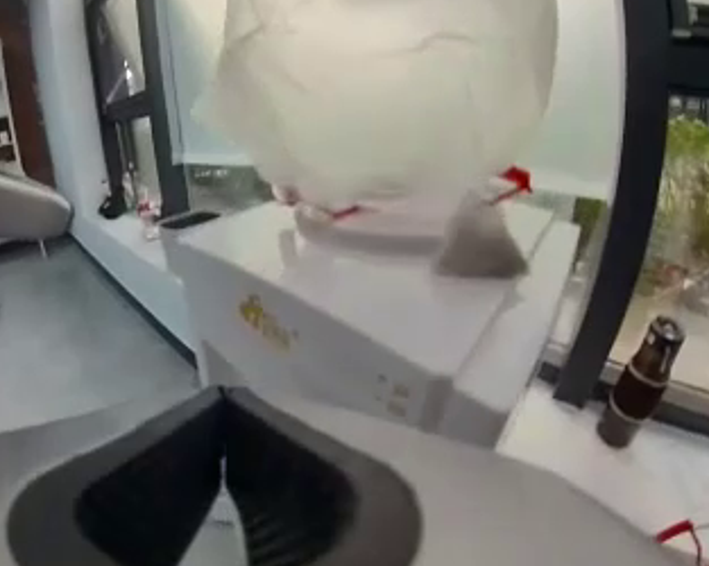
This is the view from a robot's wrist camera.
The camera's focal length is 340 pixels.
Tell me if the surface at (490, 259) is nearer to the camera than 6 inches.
no

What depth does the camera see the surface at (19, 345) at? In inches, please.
45.4

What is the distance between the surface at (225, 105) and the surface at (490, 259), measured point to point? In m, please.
0.190

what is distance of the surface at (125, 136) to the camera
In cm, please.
173.9

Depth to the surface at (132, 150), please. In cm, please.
176.5

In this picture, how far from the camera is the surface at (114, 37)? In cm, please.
140.9

